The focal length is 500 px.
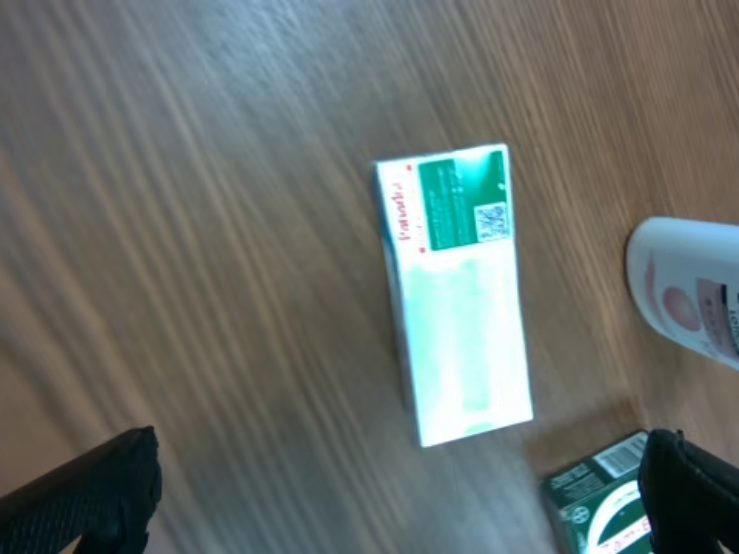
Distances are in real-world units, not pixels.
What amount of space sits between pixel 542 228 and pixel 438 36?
0.311 ft

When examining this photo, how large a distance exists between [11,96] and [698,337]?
28.3cm

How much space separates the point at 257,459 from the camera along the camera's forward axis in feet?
0.741

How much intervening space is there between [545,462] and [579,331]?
2.75 inches

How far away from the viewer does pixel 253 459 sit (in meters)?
0.226

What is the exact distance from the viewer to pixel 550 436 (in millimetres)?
245

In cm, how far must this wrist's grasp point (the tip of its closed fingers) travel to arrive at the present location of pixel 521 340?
12.3

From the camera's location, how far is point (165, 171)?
0.655 ft

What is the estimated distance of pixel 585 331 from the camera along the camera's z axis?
9.35 inches

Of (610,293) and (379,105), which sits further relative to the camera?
(610,293)

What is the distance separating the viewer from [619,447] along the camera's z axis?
0.246m

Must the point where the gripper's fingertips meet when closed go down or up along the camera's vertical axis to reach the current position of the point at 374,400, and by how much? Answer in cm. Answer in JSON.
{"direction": "down", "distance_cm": 2.3}

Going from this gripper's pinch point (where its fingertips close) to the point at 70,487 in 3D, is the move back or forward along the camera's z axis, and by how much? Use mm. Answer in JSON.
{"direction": "back", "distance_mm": 21}

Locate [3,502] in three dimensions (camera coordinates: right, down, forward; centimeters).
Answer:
(-4.8, 3.0, 6.8)

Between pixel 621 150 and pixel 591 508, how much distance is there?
168 mm

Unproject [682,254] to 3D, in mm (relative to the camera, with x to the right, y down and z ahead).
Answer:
(127, -9, 193)

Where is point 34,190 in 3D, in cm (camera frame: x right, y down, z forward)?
(-12.5, -3.3, 19.5)

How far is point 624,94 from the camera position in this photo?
0.719ft

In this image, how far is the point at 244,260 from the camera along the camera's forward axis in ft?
0.688

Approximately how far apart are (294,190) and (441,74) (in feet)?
0.255

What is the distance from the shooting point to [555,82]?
21.4 centimetres

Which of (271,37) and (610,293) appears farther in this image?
(610,293)

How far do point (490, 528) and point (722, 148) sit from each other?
0.728 feet

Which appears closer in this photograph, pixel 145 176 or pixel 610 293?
pixel 145 176

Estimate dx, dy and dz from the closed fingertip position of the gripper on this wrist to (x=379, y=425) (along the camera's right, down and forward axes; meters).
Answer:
(-0.001, 0.035, 0.136)
